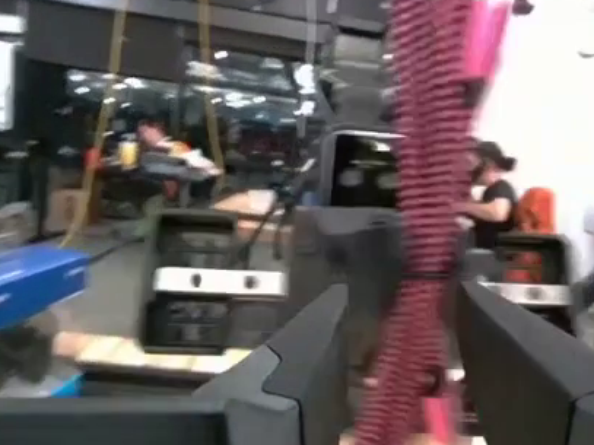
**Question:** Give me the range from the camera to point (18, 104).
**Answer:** ~4.00 m

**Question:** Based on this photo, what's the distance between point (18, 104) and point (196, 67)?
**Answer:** ~1.39 m

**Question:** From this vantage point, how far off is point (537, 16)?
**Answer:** ~3.60 m

